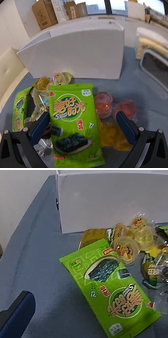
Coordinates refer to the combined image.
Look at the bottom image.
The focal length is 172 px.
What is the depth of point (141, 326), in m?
0.199
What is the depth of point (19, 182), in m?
0.603
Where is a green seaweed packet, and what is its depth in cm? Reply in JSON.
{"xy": [110, 289], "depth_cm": 22.0}
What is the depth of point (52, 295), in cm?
22.6
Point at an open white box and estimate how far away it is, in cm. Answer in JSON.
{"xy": [124, 195], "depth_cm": 29.3}
